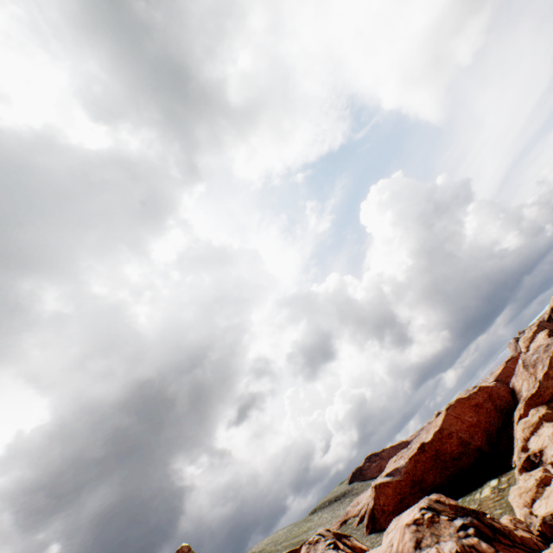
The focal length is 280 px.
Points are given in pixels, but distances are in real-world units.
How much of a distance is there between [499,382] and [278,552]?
6651cm

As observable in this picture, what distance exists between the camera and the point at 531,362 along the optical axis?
4972 cm

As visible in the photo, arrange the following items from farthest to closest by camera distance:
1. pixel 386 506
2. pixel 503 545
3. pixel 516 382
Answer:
pixel 516 382, pixel 386 506, pixel 503 545

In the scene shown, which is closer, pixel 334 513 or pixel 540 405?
pixel 540 405

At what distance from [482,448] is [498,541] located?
40.2 meters

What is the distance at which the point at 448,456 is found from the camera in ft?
162

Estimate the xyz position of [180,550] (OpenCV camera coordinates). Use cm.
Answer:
(-2631, 7491, 7550)

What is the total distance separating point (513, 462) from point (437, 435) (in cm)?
1178

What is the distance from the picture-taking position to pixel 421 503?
24.4 m

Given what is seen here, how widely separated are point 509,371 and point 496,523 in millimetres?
65479

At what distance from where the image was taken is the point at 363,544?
1527 inches

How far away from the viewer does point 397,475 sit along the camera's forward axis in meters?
49.3

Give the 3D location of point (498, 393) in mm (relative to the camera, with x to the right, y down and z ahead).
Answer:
(47918, 25314, 59781)

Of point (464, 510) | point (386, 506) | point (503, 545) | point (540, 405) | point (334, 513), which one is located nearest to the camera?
point (503, 545)

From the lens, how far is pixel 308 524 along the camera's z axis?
241 feet

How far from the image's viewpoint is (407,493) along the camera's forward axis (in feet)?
157

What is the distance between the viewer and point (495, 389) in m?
60.5

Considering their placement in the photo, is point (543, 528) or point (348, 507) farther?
point (348, 507)

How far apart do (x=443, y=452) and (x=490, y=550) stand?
1517 inches

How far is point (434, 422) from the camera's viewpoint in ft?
188

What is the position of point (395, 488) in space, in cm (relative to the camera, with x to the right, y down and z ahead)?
(2061, 3680, 4797)

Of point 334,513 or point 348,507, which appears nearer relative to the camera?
point 348,507

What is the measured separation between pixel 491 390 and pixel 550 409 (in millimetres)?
25585
